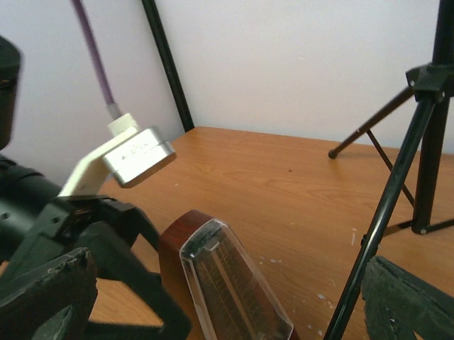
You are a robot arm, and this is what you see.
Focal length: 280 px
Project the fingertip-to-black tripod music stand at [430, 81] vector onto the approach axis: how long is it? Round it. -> 7 in
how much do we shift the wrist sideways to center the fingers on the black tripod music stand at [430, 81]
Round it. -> Right 7 in
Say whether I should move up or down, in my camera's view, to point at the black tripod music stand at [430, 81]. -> Up
